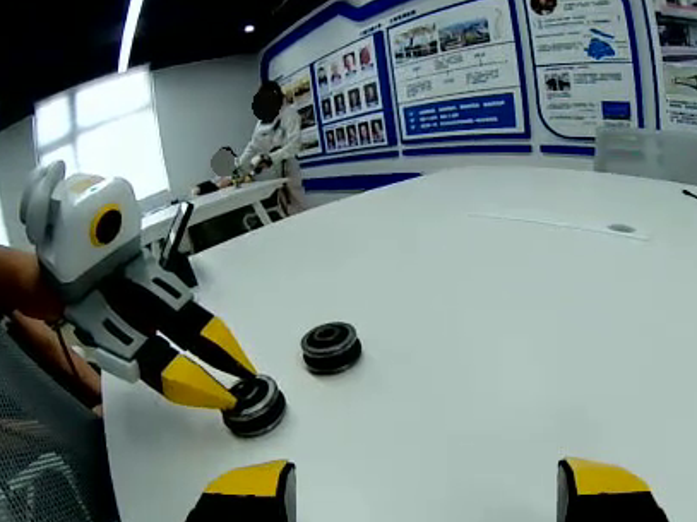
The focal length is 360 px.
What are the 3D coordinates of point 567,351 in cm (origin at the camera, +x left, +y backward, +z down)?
(-14.4, -20.2, 5.9)

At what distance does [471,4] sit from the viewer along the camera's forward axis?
1955 mm

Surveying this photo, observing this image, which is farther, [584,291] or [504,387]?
[584,291]

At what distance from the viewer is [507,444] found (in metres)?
0.150

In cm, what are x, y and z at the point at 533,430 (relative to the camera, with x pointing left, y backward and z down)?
(-9.2, -15.3, 8.7)

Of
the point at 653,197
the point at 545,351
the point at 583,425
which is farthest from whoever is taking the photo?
the point at 653,197

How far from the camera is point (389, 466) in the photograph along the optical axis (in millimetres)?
158

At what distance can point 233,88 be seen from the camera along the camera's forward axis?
4.222 m

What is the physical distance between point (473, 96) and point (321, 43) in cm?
189.9

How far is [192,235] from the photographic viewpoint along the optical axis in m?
3.147

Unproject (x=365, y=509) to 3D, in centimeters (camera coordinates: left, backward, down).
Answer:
(-0.2, -13.7, 11.2)

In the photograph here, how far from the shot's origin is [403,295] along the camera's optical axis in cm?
34.0

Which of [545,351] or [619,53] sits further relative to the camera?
[619,53]

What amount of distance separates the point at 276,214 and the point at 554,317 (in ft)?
7.549

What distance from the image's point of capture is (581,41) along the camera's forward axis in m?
1.514

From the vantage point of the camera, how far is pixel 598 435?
13.3 centimetres

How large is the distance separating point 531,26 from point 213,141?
12.159ft

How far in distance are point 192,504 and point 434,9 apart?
2.953 metres

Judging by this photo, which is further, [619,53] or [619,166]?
[619,53]

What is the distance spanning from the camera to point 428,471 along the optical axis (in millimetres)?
149

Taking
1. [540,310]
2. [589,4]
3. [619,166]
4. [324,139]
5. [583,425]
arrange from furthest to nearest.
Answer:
1. [324,139]
2. [589,4]
3. [619,166]
4. [540,310]
5. [583,425]

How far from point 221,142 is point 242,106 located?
55.7 centimetres

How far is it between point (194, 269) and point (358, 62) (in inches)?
118.26
